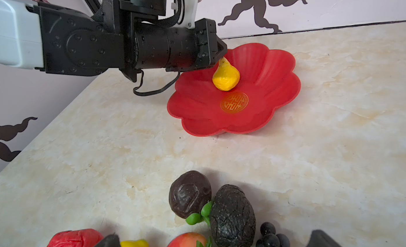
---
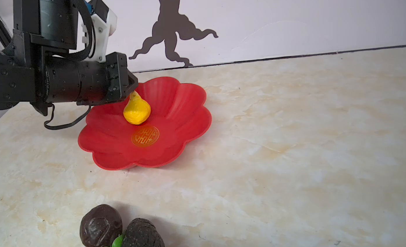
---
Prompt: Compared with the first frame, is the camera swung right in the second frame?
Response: yes

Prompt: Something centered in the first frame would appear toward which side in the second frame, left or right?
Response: left

